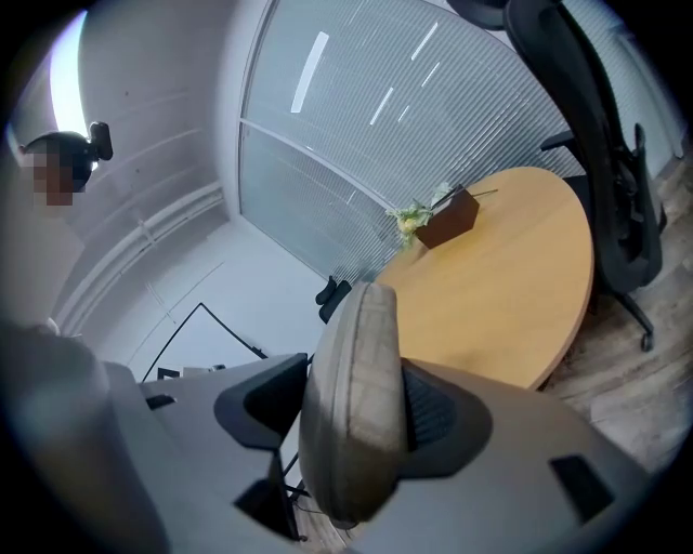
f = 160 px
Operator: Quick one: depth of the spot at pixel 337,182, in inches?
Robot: 38.9
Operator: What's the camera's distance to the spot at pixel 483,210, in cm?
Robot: 37.6
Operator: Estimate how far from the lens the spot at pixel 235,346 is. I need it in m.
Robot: 1.025
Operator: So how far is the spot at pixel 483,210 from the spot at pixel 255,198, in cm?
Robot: 177.8
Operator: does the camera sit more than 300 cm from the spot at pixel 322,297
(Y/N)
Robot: N.
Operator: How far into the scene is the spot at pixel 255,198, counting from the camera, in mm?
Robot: 1408
